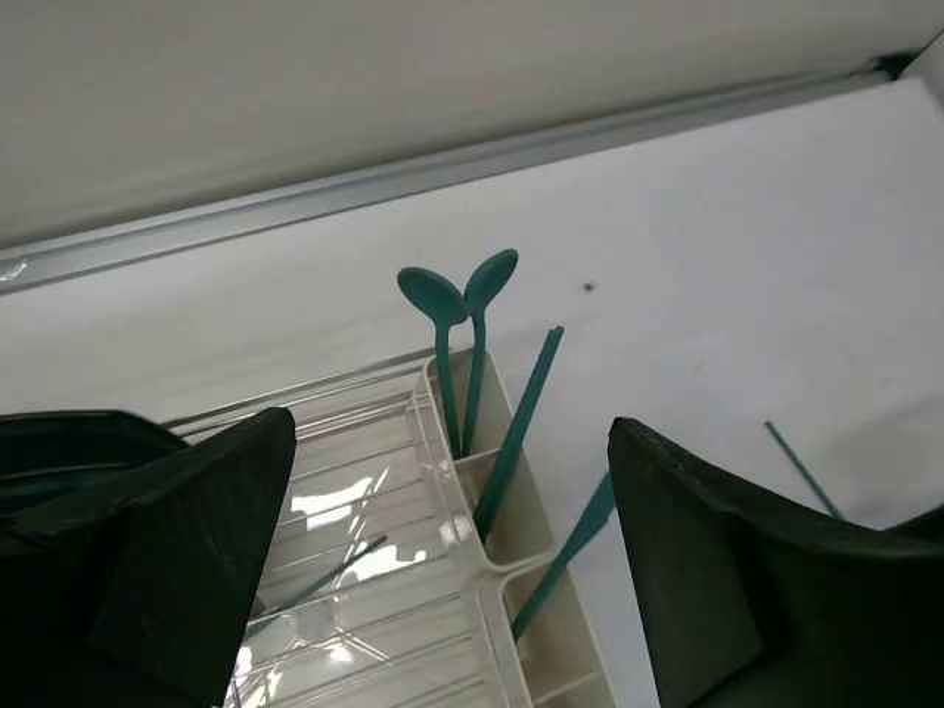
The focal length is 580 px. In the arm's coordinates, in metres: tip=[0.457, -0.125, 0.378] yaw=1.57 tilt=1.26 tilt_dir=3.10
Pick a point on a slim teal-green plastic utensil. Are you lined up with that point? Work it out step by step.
Slim teal-green plastic utensil: pixel (434, 295)
Going straight down, the gripper lands at: (412, 532)
Gap right in the image ≈ 0.001 m
Gap up in the image ≈ 0.103 m
Image right, in the arm's axes = (cos(yaw), sin(yaw)) = (cos(1.57), sin(1.57)) = (0.001, 1.000)
Image up, in the arm's axes = (-sin(yaw), cos(yaw)) = (-1.000, 0.001)
Move = gap right × image right + gap up × image up = 0.001 × (0.001, 1.000) + 0.103 × (-1.000, 0.001) = (-0.103, 0.001) m
Target = tip + move = (0.457, -0.125) + (-0.103, 0.001) = (0.354, -0.124) m
Distance to move = √((-0.103)² + 0.001²) = 0.103 m
Lined up (within 0.02 m)? 0.103 ≥ 0.02, so no
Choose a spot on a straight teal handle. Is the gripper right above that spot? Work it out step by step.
Straight teal handle: pixel (506, 460)
Going straight down, the gripper lands at: (412, 532)
Gap right in the image ≈ 0.049 m
Gap up in the image ≈ 0.029 m
Image right, in the arm's axes = (cos(yaw), sin(yaw)) = (cos(1.57), sin(1.57)) = (0.001, 1.000)
Image up, in the arm's axes = (-sin(yaw), cos(yaw)) = (-1.000, 0.001)
Move = gap right × image right + gap up × image up = 0.049 × (0.001, 1.000) + 0.029 × (-1.000, 0.001) = (-0.029, 0.049) m
Target = tip + move = (0.457, -0.125) + (-0.029, 0.049) = (0.428, -0.076) m
Distance to move = √((-0.029)² + 0.049²) = 0.057 m
Lined up (within 0.02 m)? 0.057 ≥ 0.02, so no
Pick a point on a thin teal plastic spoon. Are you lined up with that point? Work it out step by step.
Thin teal plastic spoon: pixel (601, 505)
Going straight down, the gripper lands at: (412, 532)
Gap right in the image ≈ 0.086 m
Gap up in the image ≈ -0.001 m
Image right, in the arm's axes = (cos(yaw), sin(yaw)) = (cos(1.57), sin(1.57)) = (0.001, 1.000)
Image up, in the arm's axes = (-sin(yaw), cos(yaw)) = (-1.000, 0.001)
Move = gap right × image right + gap up × image up = 0.086 × (0.001, 1.000) + (-0.001) × (-1.000, 0.001) = (0.001, 0.086) m
Target = tip + move = (0.457, -0.125) + (0.001, 0.086) = (0.458, -0.039) m
Distance to move = √(0.001² + 0.086²) = 0.086 m
Lined up (within 0.02 m)? 0.086 ≥ 0.02, so no
